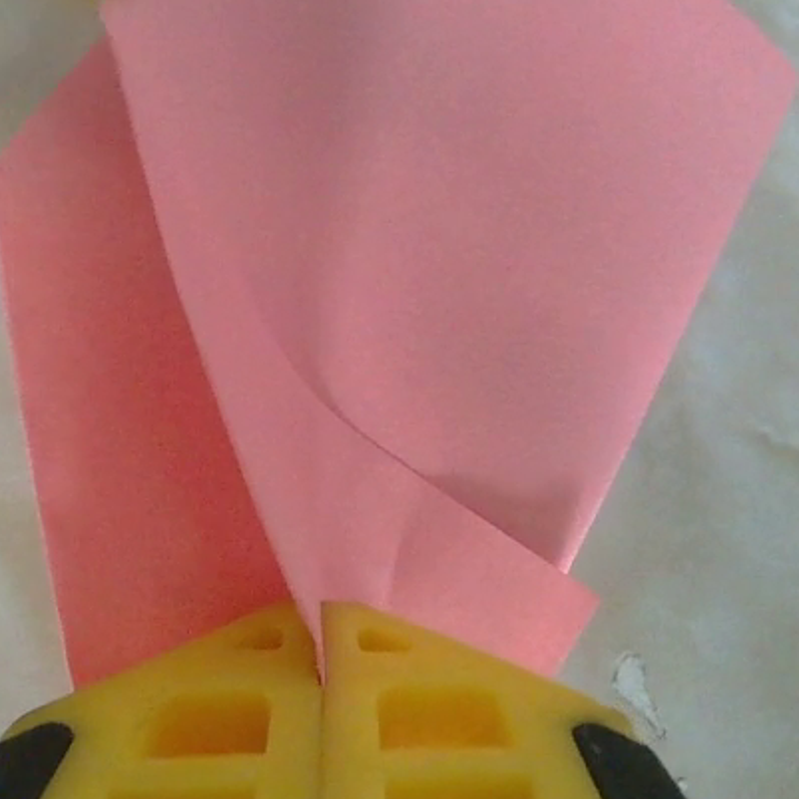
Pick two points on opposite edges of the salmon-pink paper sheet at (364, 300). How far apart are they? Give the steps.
True size ≈ 10.1 cm
Edges: (1, 160), (643, 409)
Size in the image = √((643 − 1)² + (409 − 160)²) = 689 px
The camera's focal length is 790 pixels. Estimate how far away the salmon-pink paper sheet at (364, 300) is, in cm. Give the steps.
Distance = focal length × true size / size in the image = 790 × 10.1 / 689 = 11.6 cm
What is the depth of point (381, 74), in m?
0.12
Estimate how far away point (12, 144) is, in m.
0.10
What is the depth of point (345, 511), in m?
0.11
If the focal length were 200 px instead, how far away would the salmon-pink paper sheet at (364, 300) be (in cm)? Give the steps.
Distance = focal length × true size / size in the image = 200 × 10.1 / 689 = 2.9 cm
